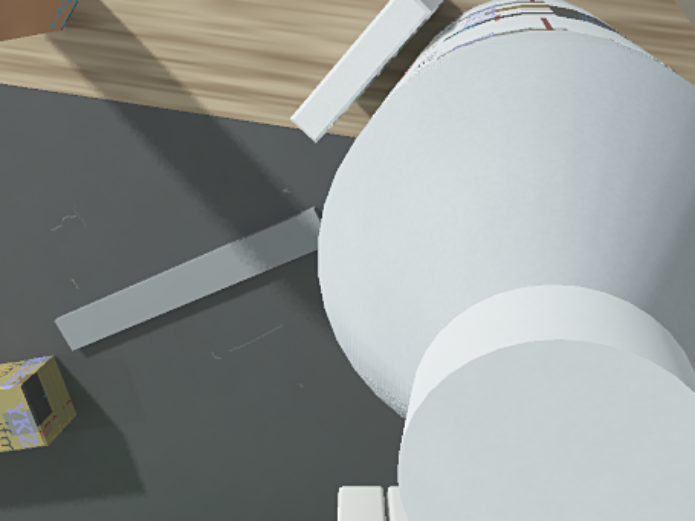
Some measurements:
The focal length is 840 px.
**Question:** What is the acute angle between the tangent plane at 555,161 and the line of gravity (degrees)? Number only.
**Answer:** 30

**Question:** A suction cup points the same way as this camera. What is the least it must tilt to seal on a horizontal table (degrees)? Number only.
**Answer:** 22

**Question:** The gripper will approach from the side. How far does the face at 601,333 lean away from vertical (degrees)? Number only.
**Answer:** 0

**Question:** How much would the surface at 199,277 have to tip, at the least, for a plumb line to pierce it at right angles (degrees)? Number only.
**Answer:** 0

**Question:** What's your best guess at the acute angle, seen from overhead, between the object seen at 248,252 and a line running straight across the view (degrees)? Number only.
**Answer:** 26

